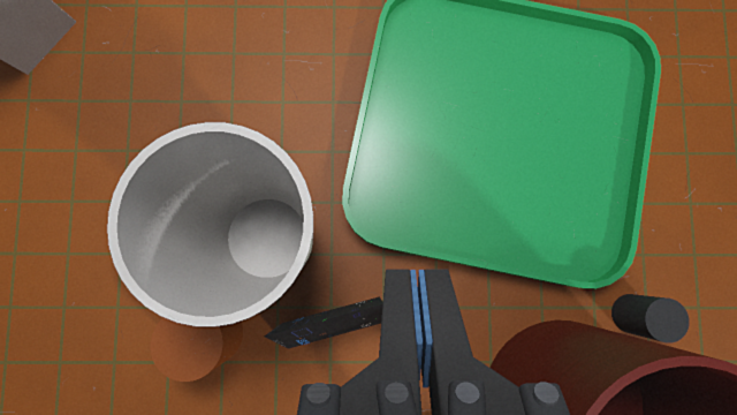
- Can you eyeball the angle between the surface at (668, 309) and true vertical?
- about 90°
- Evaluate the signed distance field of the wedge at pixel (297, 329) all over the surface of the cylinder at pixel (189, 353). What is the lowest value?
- about 2.1cm
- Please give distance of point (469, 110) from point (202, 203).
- about 14.9cm
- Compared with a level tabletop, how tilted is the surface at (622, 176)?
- about 0°
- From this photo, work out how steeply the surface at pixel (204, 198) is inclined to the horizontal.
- about 84°
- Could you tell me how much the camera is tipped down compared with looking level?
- about 83°
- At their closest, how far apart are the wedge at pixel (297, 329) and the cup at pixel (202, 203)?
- about 1.6cm
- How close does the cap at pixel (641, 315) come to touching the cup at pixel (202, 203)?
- about 15.9cm
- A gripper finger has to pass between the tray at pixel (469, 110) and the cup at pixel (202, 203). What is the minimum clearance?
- about 1.8cm
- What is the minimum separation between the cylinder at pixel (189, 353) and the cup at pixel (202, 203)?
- about 1.3cm
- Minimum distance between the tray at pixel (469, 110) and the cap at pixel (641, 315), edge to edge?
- about 1.2cm
